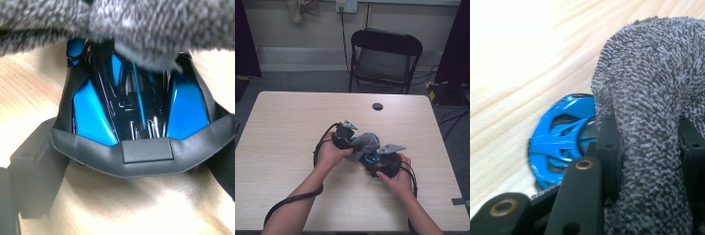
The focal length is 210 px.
[request] distance from camera to the grey terry cloth at (671, 98), in cm? Round it. Format: JSON
[reply] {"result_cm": 8}
[request] More than 6 cm between the camera and the blue wheel at (562, 136)? Format: JSON
[reply] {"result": true}
[request] How far apart are the grey terry cloth at (671, 98) and the blue wheel at (562, 136) in real space, point to point, in cm? Round it. Format: JSON
[reply] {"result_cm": 8}
[request] Distance between the surface at (490, 98) and the surface at (568, 128) please
(in cm) Round it. Format: JSON
[reply] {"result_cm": 7}
[request] Quick one: how much further out is the surface at (539, 68) than the surface at (703, 150), in cm? Round it. Format: JSON
[reply] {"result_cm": 12}
[request] How far away does the surface at (568, 128) sit from the point where this was shot, in cm? Round it. Format: JSON
[reply] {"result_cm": 14}
[request] Is the surface at (664, 68) farther from the camera than the surface at (490, 98)? Format: JSON
[reply] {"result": false}
